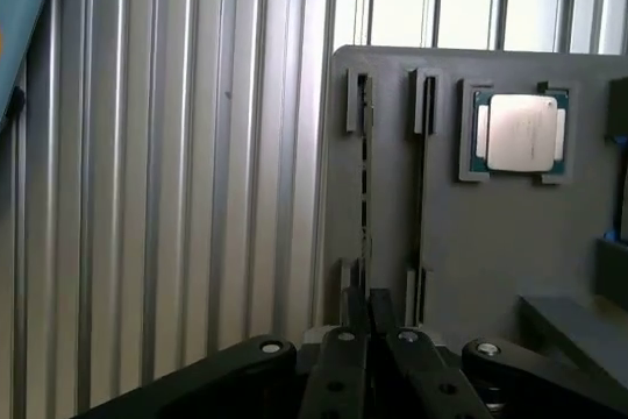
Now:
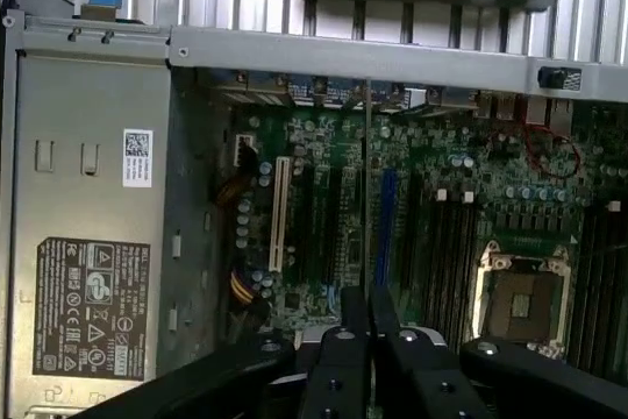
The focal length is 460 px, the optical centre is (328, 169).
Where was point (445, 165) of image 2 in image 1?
out of view
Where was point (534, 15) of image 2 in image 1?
out of view
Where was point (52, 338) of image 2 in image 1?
out of view
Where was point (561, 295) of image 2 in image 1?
out of view
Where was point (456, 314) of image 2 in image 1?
out of view
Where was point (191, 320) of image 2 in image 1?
out of view
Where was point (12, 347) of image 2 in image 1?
out of view
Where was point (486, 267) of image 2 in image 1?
out of view
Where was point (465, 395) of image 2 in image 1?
on the gripper
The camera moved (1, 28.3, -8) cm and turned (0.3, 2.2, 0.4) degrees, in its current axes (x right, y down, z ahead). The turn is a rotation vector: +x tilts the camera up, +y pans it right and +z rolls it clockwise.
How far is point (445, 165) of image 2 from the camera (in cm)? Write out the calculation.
Same point in image 1: out of view, so can't triangulate
Depth by eye ~ 35.9 cm
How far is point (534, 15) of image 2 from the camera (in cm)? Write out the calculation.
Same point in image 1: out of view, so can't triangulate
Depth by eye ~ 37.0 cm
